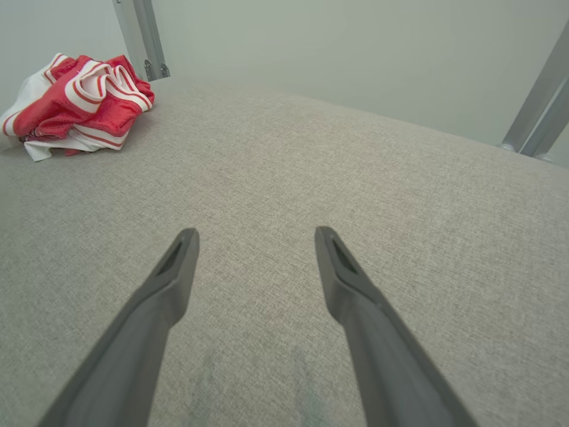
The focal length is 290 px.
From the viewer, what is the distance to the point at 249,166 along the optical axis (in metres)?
0.281

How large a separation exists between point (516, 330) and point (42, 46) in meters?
0.921

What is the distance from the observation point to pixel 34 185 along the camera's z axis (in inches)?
10.59

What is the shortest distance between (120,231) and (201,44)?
2.584 ft

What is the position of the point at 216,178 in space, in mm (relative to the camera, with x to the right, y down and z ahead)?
(-63, -33, 269)

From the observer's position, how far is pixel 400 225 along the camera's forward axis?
232mm

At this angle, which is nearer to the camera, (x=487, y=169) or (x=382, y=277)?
(x=382, y=277)

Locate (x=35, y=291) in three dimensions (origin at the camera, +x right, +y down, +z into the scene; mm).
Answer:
(-183, 58, 191)

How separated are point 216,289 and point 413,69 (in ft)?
1.989

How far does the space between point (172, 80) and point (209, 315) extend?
0.452 m

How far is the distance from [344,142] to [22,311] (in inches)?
12.61

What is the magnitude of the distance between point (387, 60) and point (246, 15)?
1.186 feet

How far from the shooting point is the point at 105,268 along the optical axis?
0.201 m

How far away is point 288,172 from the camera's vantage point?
0.907ft

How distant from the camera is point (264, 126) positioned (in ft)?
1.119

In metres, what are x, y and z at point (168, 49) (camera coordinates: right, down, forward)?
(-0.370, -0.529, 0.893)

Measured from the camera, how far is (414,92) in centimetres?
62.5

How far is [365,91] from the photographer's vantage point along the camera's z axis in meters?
0.672

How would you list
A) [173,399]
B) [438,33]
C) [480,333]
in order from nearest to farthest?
[173,399] → [480,333] → [438,33]

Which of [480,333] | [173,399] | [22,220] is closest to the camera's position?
[173,399]

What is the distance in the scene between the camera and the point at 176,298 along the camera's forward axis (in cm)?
7.9

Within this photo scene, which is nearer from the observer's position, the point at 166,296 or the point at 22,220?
the point at 166,296

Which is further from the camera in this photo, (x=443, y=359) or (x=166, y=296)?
(x=443, y=359)
